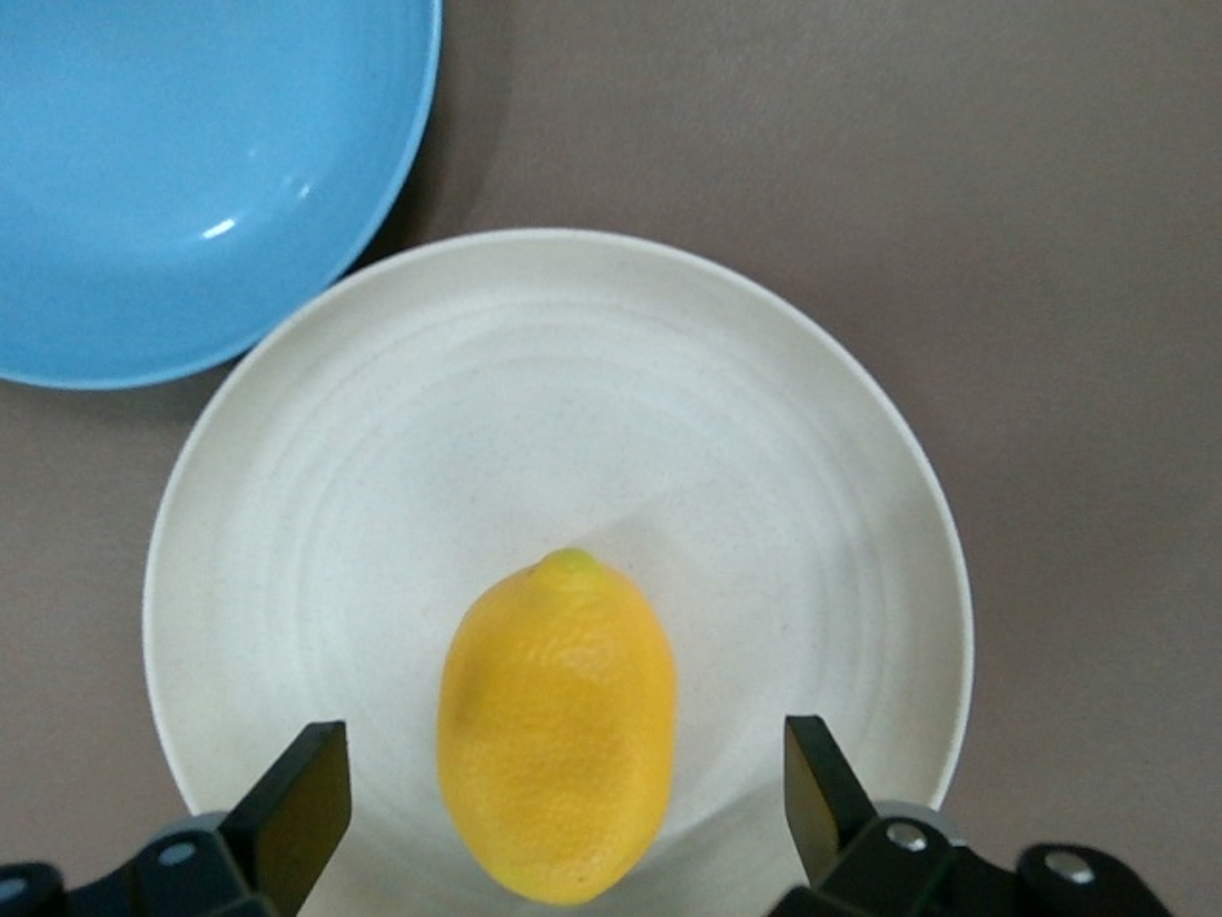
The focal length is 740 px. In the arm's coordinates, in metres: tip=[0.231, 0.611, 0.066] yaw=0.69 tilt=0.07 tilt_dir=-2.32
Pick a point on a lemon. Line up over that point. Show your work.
Lemon: pixel (558, 679)
Where the gripper would land: (573, 703)
Gap right in the picture ≈ -0.003 m
Gap up in the picture ≈ 0.005 m
Picture right, in the arm's axes = (cos(yaw), sin(yaw)) = (cos(0.69), sin(0.69)) = (0.771, 0.637)
Picture up, in the arm's axes = (-sin(yaw), cos(yaw)) = (-0.637, 0.771)
Move = gap right × picture right + gap up × picture up = -0.003 × (0.771, 0.637) + 0.005 × (-0.637, 0.771) = (-0.005, 0.002) m
Target = tip + move = (0.231, 0.611) + (-0.005, 0.002) = (0.226, 0.613) m
Length of the move = √((-0.005)² + 0.002²) = 0.005 m
Lined up before moving (within 0.02 m)? 0.005 < 0.02, so yes
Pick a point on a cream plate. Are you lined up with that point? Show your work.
Cream plate: pixel (499, 400)
Where the gripper would land: (573, 703)
Gap right in the picture ≈ -0.025 m
Gap up in the picture ≈ 0.071 m
Picture right, in the arm's axes = (cos(yaw), sin(yaw)) = (cos(0.69), sin(0.69)) = (0.771, 0.637)
Picture up, in the arm's axes = (-sin(yaw), cos(yaw)) = (-0.637, 0.771)
Move = gap right × picture right + gap up × picture up = -0.025 × (0.771, 0.637) + 0.071 × (-0.637, 0.771) = (-0.065, 0.039) m
Target = tip + move = (0.231, 0.611) + (-0.065, 0.039) = (0.166, 0.650) m
Length of the move = √((-0.065)² + 0.039²) = 0.076 m
Lined up (within 0.02 m)? 0.076 ≥ 0.02, so no
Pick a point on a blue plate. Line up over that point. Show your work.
Blue plate: pixel (205, 153)
Where the gripper would land: (573, 703)
Gap right in the picture ≈ -0.107 m
Gap up in the picture ≈ 0.141 m
Picture right, in the arm's axes = (cos(yaw), sin(yaw)) = (cos(0.69), sin(0.69)) = (0.771, 0.637)
Picture up, in the arm's axes = (-sin(yaw), cos(yaw)) = (-0.637, 0.771)
Move = gap right × picture right + gap up × picture up = -0.107 × (0.771, 0.637) + 0.141 × (-0.637, 0.771) = (-0.172, 0.041) m
Target = tip + move = (0.231, 0.611) + (-0.172, 0.041) = (0.059, 0.652) m
Length of the move = √((-0.172)² + 0.041²) = 0.177 m
Lined up before moving (within 0.02 m)? 0.177 ≥ 0.02, so no
